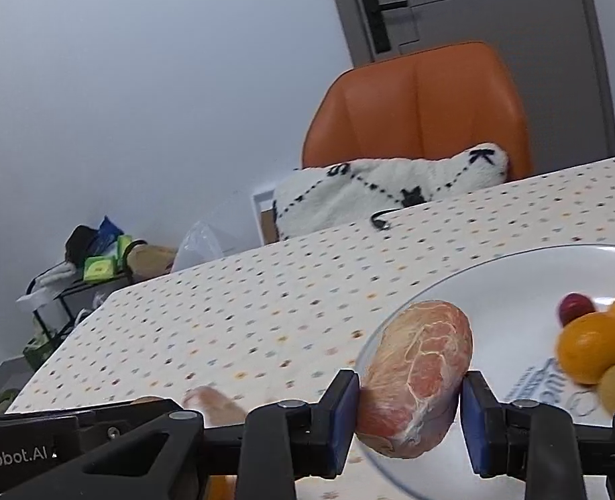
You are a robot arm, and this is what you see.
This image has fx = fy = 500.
1. Point x=163, y=353 from point x=10, y=212, distance?
1. 86.9 centimetres
2. 213.4 centimetres
3. 136.2 centimetres
2.
2. Tell me how far into the scene point x=10, y=212 sits, measured from the camera.
1. 304.9 centimetres
2. 210.2 centimetres
2.
3. hey which is further back, point x=163, y=353 or point x=37, y=269
1. point x=163, y=353
2. point x=37, y=269
2.
4. Please report the distance between the lens and point x=262, y=380.
1. 17.0 centimetres
2. 8.3 centimetres
3. 34.8 centimetres
4. 4.0 centimetres
3.
5. How far is point x=449, y=492 from me, looking through this camera?
1. 18.3 centimetres
2. 10.6 centimetres
1.
6. whether point x=71, y=421 is farther from the viewer than point x=220, y=385
1. No
2. Yes
1.
7. In three-dimensional space, how far apart are point x=262, y=380 and point x=71, y=421?
1. 13.0 centimetres
2. 22.1 centimetres
2.
